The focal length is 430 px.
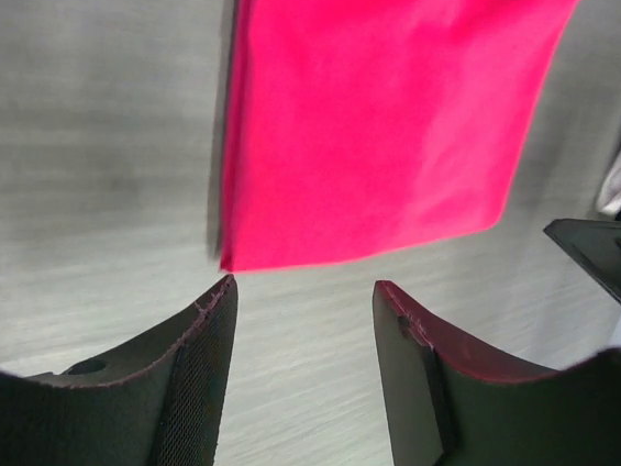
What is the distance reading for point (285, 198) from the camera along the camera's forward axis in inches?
7.64

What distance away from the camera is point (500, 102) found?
0.244 m

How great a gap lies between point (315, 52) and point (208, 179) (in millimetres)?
68

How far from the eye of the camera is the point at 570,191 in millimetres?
379

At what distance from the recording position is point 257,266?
0.643 ft

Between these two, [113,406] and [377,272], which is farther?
[377,272]

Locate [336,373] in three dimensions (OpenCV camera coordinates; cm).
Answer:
(1.7, 9.1, 28.0)

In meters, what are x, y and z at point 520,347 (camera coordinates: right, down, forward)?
(0.218, 0.119, 0.441)

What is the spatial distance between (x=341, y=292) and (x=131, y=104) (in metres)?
0.152

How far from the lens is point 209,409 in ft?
0.341

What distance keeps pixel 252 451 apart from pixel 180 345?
207mm

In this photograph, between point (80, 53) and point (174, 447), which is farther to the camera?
point (80, 53)

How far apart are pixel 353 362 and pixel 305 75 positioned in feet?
0.619

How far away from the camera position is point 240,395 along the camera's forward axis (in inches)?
9.34

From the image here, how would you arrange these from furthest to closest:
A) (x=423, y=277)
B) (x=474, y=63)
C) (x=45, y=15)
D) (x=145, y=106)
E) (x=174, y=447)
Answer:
(x=423, y=277) → (x=474, y=63) → (x=145, y=106) → (x=45, y=15) → (x=174, y=447)

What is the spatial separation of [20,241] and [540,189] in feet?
1.147

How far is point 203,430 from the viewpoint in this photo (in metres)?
0.099

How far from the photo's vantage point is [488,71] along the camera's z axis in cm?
22.6

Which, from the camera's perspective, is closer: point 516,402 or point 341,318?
point 516,402

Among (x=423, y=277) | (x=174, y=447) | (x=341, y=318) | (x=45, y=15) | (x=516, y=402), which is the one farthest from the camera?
(x=423, y=277)

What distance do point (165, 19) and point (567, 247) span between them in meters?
0.256

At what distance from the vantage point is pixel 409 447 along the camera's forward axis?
0.097 meters

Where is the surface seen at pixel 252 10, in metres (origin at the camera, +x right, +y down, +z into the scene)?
(-0.021, -0.081, 0.157)
